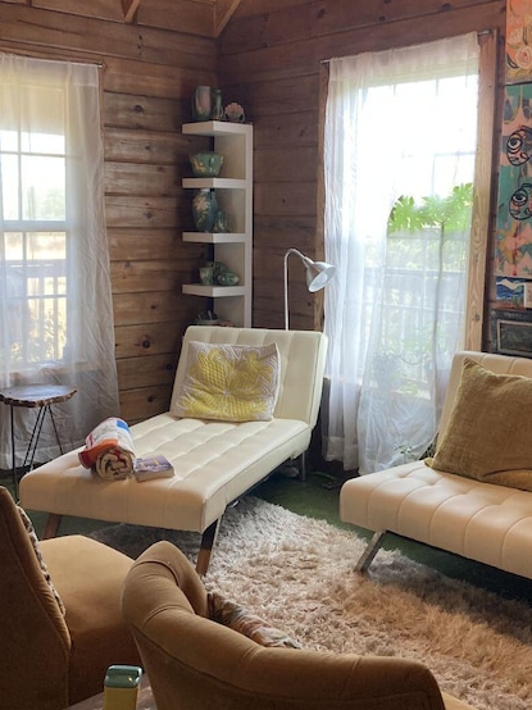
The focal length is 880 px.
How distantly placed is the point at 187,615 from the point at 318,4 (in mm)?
4006

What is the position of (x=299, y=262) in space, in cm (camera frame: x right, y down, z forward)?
(19, -52, 488)

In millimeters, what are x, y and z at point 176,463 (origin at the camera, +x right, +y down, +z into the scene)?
(-359, 434, 3609)

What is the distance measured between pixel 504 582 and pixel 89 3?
3.55 meters

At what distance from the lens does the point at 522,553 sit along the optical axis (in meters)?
2.76

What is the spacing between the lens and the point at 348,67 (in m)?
4.37

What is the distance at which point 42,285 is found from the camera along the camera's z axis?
15.3ft

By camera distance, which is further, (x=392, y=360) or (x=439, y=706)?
(x=392, y=360)

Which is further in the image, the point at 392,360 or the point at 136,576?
the point at 392,360

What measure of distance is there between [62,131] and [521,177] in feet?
7.81

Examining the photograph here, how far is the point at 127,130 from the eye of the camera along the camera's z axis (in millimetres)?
4907

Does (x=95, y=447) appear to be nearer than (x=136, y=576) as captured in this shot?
No

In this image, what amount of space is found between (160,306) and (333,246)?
1.21 meters

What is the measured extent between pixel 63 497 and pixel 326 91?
2.45 metres

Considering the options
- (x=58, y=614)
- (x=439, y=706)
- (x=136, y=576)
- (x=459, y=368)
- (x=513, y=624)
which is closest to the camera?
(x=439, y=706)

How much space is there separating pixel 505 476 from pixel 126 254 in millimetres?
2632

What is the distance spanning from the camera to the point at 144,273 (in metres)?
5.09

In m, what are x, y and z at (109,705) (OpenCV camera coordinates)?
(-0.30, 0.67, 1.74)

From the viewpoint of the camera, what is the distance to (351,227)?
14.5 ft

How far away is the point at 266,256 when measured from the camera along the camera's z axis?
5.09m

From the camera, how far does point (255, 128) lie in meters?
5.06

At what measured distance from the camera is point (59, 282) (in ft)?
15.5

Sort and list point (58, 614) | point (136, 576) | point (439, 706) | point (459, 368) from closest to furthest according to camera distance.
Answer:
point (439, 706)
point (136, 576)
point (58, 614)
point (459, 368)
